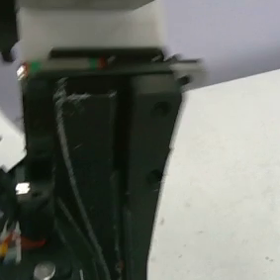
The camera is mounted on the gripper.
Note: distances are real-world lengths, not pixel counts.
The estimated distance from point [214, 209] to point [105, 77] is 46.5 centimetres.
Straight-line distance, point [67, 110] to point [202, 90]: 67.6 centimetres.
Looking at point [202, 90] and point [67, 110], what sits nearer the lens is point [67, 110].
